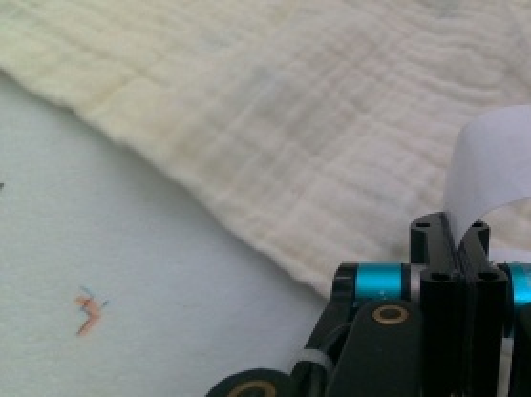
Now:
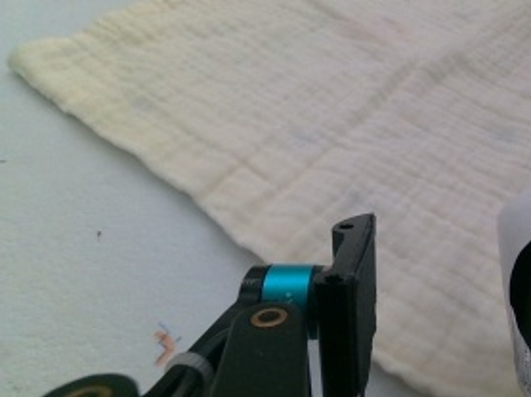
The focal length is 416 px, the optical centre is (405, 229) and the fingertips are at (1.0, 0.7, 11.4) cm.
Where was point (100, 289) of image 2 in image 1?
[5, 251]
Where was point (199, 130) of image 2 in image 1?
[86, 39]
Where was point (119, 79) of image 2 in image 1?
out of view
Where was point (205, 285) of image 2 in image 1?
[135, 238]
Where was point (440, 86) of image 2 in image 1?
out of view
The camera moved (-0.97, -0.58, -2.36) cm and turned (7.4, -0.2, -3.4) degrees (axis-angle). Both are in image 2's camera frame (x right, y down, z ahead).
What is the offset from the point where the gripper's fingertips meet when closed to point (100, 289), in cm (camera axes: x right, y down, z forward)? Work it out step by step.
In image 1: (5, 251)
Lens distortion: small
With the camera's turn undone = (5, 251) rotated by (-7.4, 0.2, 3.4) degrees = (1, 281)
Parallax in x = 1 − 100 = -99 px
Pixels from centre = 1 − 405 = -404 px
Depth = (focal length × move right − pixels from centre × move ahead) / parallax = (416 × (-0.97) − (-404) × (-2.36)) / (-99) = (-403.52 − 953.44) / (-99) = -1356.96 / (-99) = 13.7 cm
Right of the camera ≈ -10.2 cm
Down from the camera ≈ 2.0 cm
Offset = (right, down, depth) − fingertips = (-10.2, 2.0, 13.7) − (1.0, 0.7, 11.4) = (-11.2, 1.3, 2.3) cm
Would the fingertips close on that exact spot? no
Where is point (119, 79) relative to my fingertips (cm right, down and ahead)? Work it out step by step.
In image 1: out of view, so can't triangulate
Estimated depth ≈ 20.2 cm
Right of the camera ≈ -14.1 cm
Down from the camera ≈ -7.4 cm
Offset = (right, down, depth) − fingertips = (-14.1, -7.4, 20.2) − (1.0, 0.7, 11.4) = (-15.1, -8.1, 8.8) cm
Would the fingertips close on that exact spot? no
